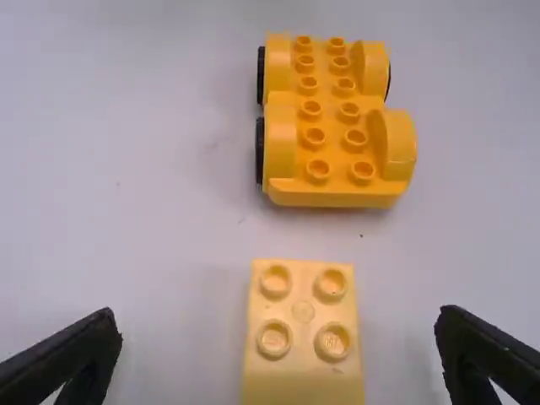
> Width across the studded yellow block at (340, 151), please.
I'd estimate 2.2 inches.
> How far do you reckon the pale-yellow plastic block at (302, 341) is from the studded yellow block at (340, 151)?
Just about 2.8 inches.
